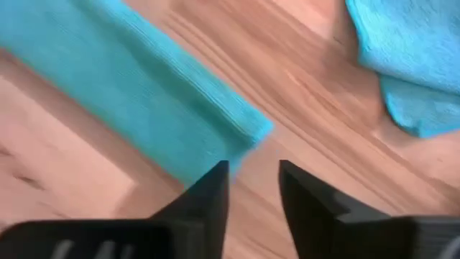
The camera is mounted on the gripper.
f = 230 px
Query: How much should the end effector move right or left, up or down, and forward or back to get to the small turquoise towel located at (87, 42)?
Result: The displacement from the fingertips to the small turquoise towel located at (87, 42) in the end-effector frame is 0.118 meters to the left, 0.056 meters up and 0.084 meters forward.
